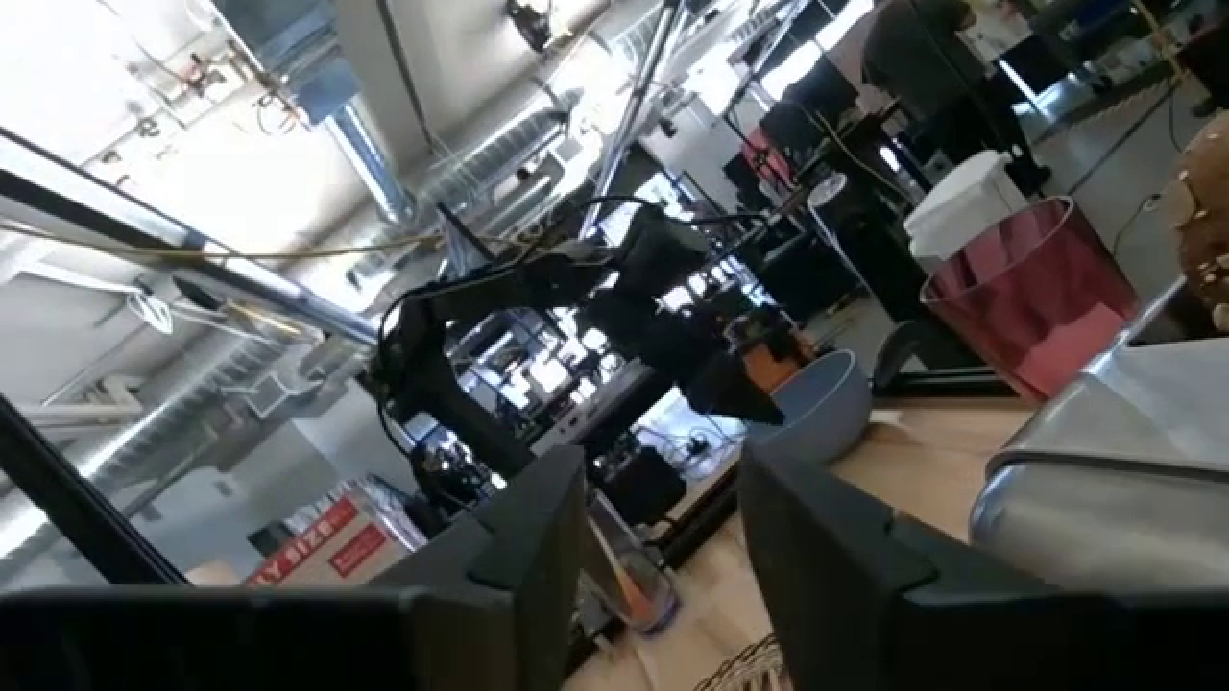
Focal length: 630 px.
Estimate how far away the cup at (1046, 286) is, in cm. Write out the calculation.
Physical span ≈ 8.4 cm
Edge pixels: (974, 347), (1099, 242)
Apparent span = √((1099 - 974)² + (347 - 242)²) = 163 px
Depth = focal length · physical span / apparent span = 630 · 8.4 / 163 = 32.5 cm
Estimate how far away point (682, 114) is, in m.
4.785
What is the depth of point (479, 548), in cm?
6.7
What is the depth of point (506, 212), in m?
4.916
